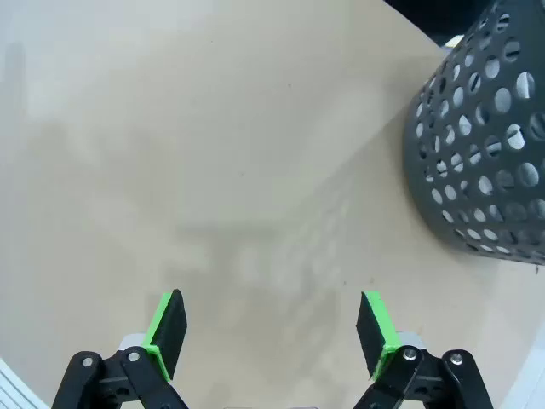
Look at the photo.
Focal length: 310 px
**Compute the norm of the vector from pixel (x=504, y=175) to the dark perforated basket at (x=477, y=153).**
2.6 centimeters

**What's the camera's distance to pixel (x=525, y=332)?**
29.5 centimeters

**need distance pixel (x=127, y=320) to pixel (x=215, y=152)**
15.8 centimeters

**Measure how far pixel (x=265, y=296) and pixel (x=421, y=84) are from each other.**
28.2 centimeters

